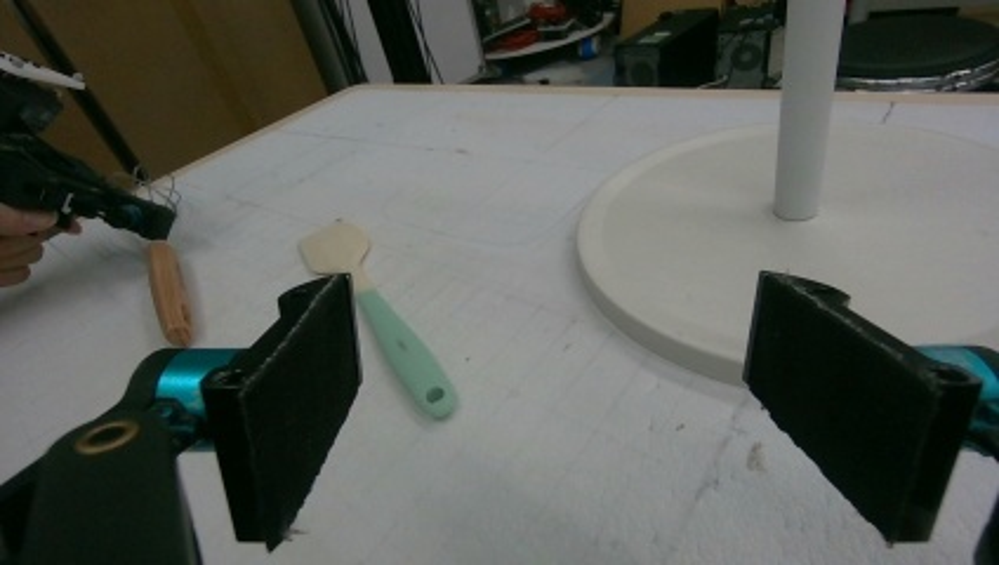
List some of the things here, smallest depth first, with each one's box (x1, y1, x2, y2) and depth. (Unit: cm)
1. white round stand: [577, 125, 999, 384]; 24.0 cm
2. green handle spatula: [299, 221, 457, 419]; 33.4 cm
3. black speaker: [716, 7, 778, 89]; 154.9 cm
4. black speaker: [615, 9, 719, 87]; 156.8 cm

